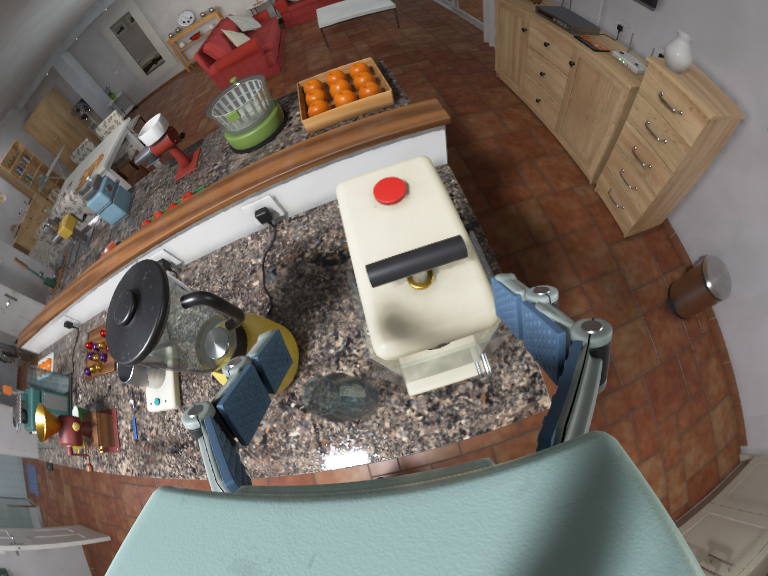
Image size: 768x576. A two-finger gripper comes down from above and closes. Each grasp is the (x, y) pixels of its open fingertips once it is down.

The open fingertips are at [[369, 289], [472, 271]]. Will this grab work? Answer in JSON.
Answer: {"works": true}

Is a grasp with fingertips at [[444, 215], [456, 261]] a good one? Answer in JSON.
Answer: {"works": false, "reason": "finger_hits_object"}

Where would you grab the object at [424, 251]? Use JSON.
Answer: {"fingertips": [[416, 244], [424, 302]]}

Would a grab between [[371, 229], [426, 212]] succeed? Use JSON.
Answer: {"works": false, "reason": "misses"}

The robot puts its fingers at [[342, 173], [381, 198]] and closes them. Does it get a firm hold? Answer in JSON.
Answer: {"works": false, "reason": "finger_hits_object"}

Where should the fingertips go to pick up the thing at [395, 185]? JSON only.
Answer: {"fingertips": [[364, 200], [416, 185]]}

